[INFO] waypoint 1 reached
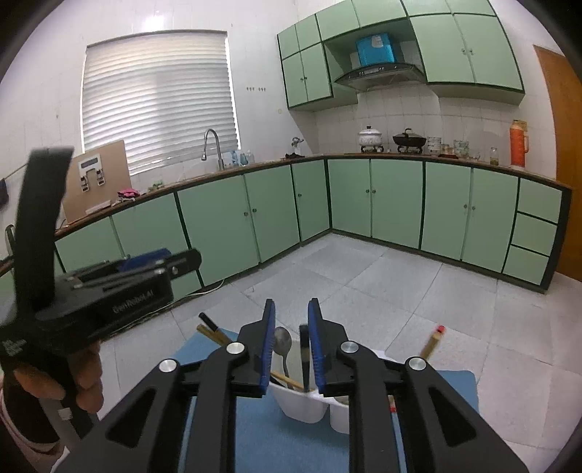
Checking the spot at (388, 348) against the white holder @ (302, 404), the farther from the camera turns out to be the spot at (388, 348).
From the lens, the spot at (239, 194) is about 1.48 metres away.
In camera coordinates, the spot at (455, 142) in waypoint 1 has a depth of 1.12 metres.
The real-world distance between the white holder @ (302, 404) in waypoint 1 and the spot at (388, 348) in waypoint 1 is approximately 0.86 metres.
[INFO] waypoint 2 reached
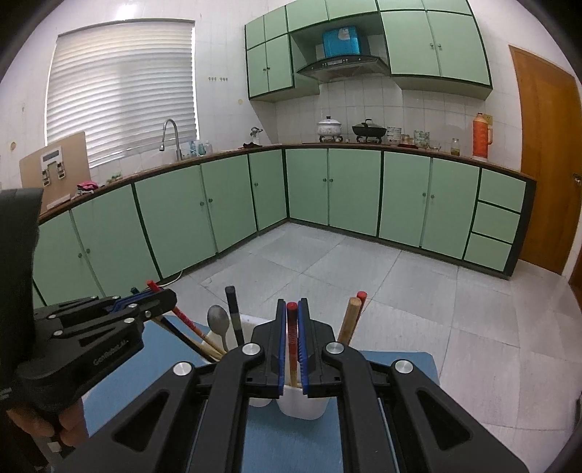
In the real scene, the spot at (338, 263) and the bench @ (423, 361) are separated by 1.24 metres, point to point.
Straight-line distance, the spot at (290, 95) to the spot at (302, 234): 1.56 metres.
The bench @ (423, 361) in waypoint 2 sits 0.30 metres from the camera.
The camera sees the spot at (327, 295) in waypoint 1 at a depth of 1.34 metres.
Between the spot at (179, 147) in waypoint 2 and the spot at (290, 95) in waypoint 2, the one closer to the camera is the spot at (179, 147) in waypoint 2.
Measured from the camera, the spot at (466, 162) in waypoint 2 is 1.04 metres away.
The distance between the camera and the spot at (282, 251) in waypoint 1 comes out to 1.86 metres.
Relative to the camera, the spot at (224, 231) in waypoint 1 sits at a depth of 1.48 metres.
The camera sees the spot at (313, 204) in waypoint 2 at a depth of 2.03 metres.
